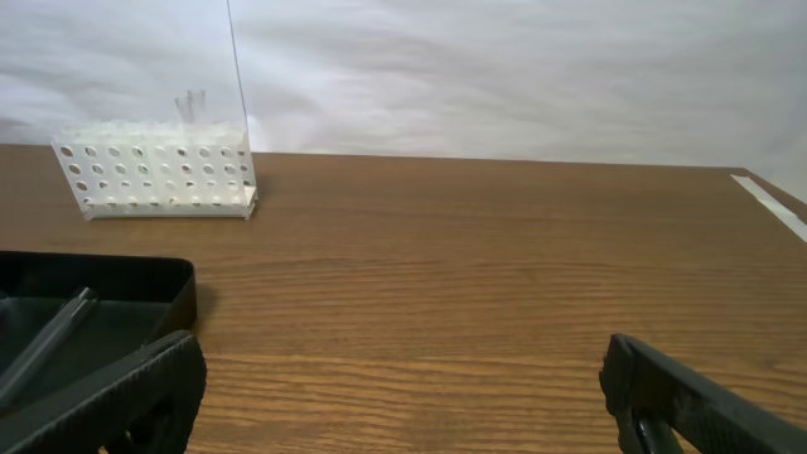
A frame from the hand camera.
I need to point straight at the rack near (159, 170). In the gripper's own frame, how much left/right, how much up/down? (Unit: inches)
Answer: left by 10.3 in, down by 3.0 in
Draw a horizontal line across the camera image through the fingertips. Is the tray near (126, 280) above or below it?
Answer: above
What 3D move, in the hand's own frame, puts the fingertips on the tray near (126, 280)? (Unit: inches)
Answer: left by 9.0 in, down by 4.7 in, forward by 7.8 in
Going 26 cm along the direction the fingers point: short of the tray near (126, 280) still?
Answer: nope
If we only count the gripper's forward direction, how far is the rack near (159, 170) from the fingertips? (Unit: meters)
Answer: 0.332 m
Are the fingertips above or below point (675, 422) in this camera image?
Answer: above
